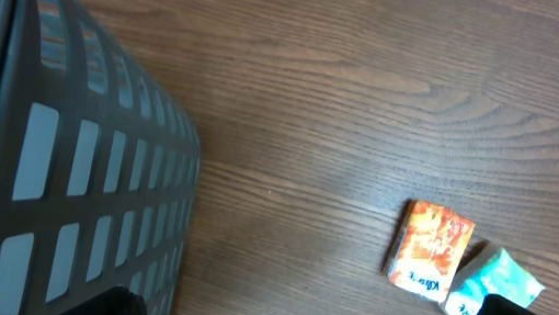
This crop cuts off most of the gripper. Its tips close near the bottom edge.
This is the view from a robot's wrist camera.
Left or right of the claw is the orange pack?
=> right
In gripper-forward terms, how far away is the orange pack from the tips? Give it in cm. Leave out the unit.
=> 18.4
